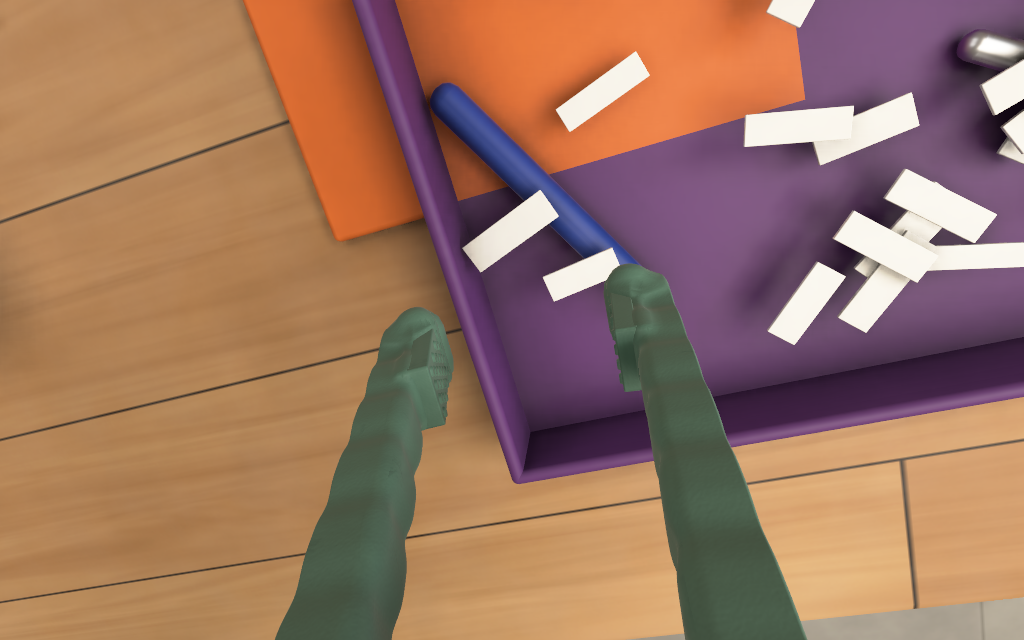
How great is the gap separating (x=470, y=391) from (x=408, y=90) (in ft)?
0.581

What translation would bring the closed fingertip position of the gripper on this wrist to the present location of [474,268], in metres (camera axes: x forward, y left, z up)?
(0.127, 0.025, 0.030)

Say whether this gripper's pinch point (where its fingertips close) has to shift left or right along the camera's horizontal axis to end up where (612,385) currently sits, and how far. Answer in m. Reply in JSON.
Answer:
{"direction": "right", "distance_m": 0.055}

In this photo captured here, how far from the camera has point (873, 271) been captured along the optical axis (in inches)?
10.36

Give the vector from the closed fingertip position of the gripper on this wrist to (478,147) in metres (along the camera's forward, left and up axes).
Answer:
(0.099, 0.021, 0.087)

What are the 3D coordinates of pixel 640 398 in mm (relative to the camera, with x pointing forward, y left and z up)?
(324, -76, -46)

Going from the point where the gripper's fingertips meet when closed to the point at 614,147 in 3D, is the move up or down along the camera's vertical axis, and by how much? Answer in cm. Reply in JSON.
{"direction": "up", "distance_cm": 9.0}

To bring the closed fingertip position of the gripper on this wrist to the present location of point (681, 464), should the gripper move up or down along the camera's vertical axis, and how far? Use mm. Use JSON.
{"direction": "down", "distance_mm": 21}

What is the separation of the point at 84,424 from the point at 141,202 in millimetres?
178

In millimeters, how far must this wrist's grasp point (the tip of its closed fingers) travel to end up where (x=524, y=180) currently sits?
123

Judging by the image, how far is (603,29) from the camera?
264 millimetres

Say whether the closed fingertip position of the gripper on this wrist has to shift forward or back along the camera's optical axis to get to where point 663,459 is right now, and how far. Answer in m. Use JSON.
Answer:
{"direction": "back", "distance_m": 0.083}

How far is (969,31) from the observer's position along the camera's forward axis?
246 mm

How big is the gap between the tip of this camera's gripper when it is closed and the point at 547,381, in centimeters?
15.9

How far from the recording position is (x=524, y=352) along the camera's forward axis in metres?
0.324

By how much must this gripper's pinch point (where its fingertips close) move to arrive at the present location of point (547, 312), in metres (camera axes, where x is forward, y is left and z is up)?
(0.140, -0.016, 0.006)

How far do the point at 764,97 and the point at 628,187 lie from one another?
7.5cm

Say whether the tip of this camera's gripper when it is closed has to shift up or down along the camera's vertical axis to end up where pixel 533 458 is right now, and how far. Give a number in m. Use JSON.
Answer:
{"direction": "down", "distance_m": 0.076}

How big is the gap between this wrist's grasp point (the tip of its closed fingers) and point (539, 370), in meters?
0.156

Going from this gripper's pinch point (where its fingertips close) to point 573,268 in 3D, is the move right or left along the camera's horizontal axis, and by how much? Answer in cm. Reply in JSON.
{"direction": "right", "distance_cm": 2.6}
